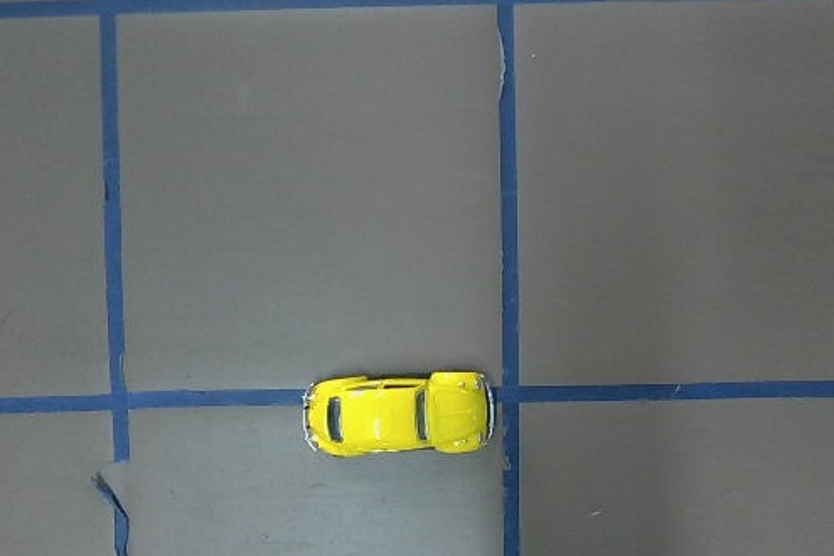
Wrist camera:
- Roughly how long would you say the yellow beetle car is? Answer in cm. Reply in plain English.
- That's around 11.2 centimeters.
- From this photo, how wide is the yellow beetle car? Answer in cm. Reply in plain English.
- Just about 4.2 centimeters.
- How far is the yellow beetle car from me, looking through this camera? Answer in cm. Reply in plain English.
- Roughly 44.5 centimeters from the viewpoint.
